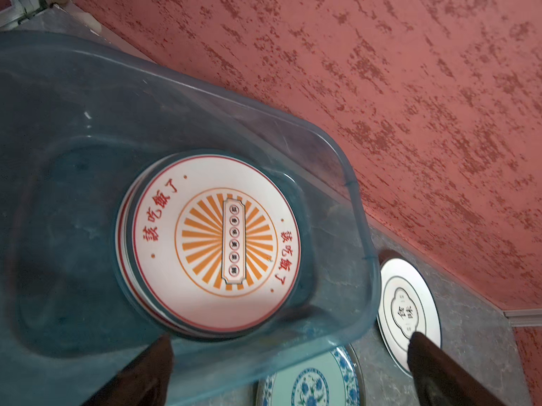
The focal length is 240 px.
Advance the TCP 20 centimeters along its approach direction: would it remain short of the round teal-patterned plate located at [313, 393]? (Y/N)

N

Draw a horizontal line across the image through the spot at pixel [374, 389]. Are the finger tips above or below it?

above

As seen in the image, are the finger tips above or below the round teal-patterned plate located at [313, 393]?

above

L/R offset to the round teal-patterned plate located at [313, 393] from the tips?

2.8 centimeters to the right

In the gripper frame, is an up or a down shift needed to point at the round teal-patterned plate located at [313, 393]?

down

